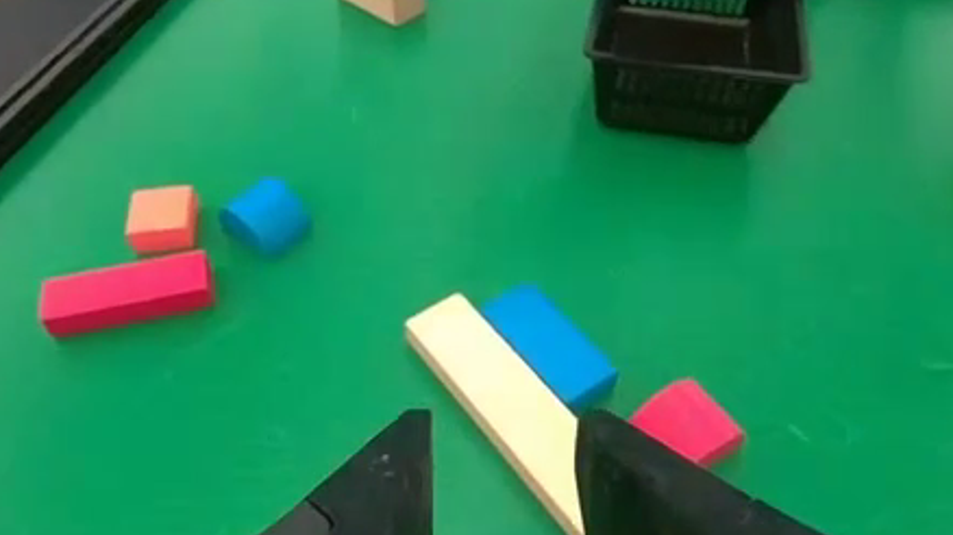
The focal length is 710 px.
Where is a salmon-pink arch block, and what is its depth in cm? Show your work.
Pixel: (164, 207)
Endpoints: (127, 223), (197, 215)
Apparent span = √((197 - 127)² + (223 - 215)²) = 70 px
Actual span ≈ 3.4 cm
Depth = focal length · actual span / apparent span = 710 · 3.4 / 70 = 34.5 cm
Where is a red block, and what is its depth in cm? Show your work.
Pixel: (144, 290)
Endpoints: (39, 311), (209, 277)
Apparent span = √((209 - 39)² + (311 - 277)²) = 173 px
Actual span ≈ 7.7 cm
Depth = focal length · actual span / apparent span = 710 · 7.7 / 173 = 31.6 cm
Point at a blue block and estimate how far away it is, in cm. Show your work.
Pixel: (555, 349)
Endpoints: (501, 296), (601, 396)
Apparent span = √((601 - 501)² + (396 - 296)²) = 141 px
Actual span ≈ 6.2 cm
Depth = focal length · actual span / apparent span = 710 · 6.2 / 141 = 31.2 cm
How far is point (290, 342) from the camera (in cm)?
32.1
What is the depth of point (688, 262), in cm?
34.1
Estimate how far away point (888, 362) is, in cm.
30.2
